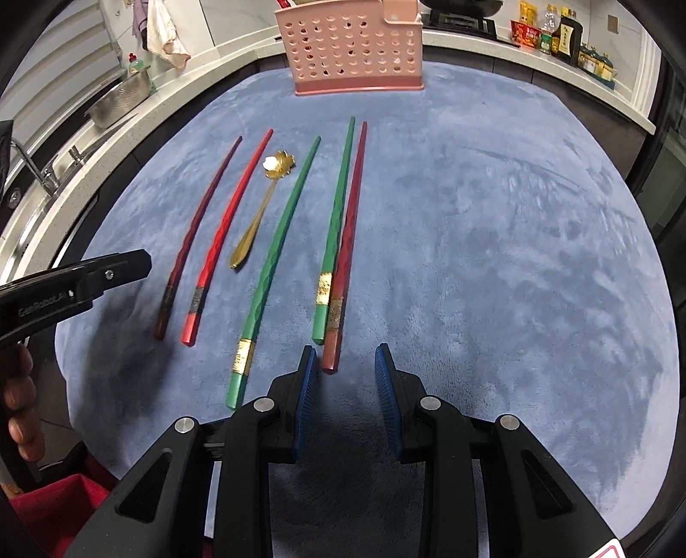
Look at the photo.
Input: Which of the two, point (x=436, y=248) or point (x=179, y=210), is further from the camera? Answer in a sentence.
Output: Point (x=179, y=210) is deeper.
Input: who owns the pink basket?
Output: can't tell from the photo
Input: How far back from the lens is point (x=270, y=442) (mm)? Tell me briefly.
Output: 66mm from the camera.
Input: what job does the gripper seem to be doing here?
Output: It looks like it's sorting or pairing up utensils, though one frame can't confirm it.
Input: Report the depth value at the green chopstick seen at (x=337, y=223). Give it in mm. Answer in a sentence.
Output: Its depth is about 171mm.
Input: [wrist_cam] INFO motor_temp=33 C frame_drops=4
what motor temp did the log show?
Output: 33 C
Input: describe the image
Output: Red and green chopsticks and a gold spoon lie on a blue-grey surface, with a pink basket behind them and black gripper jaws in front.
